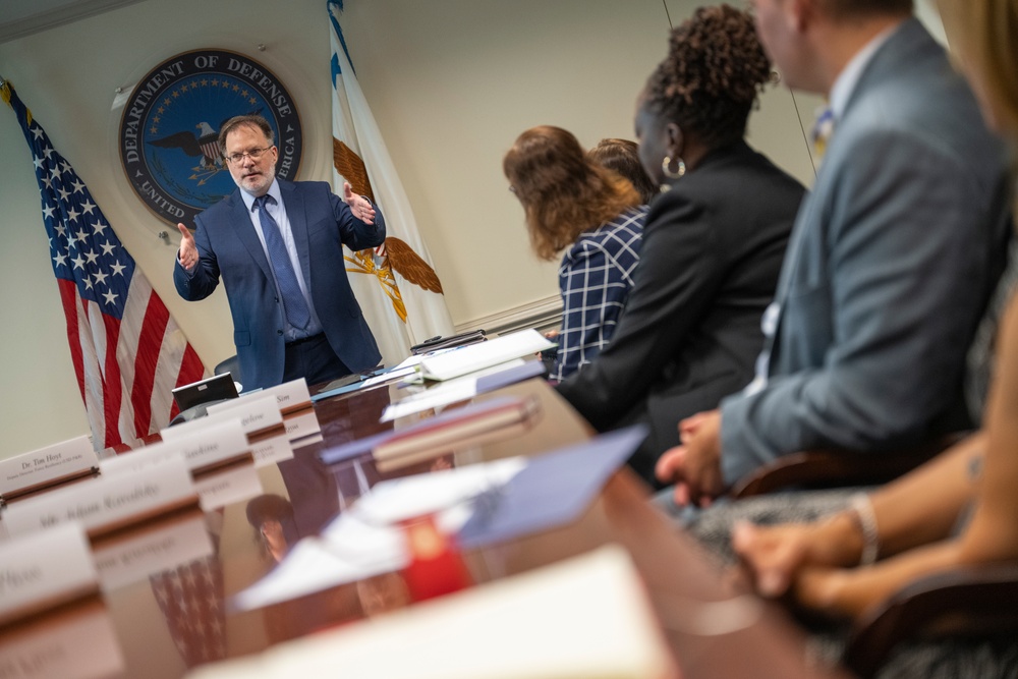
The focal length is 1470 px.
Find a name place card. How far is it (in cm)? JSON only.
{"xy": [191, 449], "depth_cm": 221.6}
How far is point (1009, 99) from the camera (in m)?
1.40
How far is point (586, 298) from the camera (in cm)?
249.2
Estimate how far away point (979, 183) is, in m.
1.52
